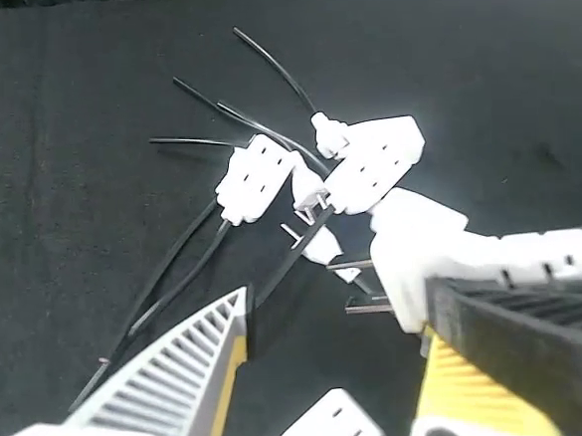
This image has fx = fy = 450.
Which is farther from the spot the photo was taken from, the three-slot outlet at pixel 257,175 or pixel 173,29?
Pixel 173,29.
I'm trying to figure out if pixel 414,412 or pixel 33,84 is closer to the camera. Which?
Pixel 414,412.
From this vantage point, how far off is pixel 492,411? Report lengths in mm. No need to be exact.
81 mm.
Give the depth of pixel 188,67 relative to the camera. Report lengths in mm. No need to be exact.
359 mm.
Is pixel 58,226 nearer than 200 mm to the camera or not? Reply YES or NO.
NO.
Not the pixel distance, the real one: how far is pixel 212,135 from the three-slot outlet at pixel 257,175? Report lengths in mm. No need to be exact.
54 mm.
